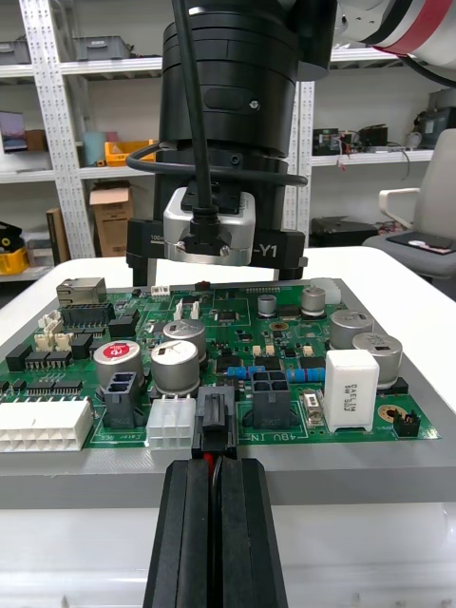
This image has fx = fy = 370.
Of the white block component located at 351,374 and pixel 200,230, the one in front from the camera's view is the white block component located at 351,374.
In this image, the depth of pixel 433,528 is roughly 12.5 cm.
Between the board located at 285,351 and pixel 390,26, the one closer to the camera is the board located at 285,351.
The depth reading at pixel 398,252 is 174.8 cm.
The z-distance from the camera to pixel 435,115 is 259.5 cm.
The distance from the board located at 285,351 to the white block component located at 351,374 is 6.1 cm.
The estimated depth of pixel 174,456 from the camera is 11.4 cm.
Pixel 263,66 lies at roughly 21.0 cm from the camera.
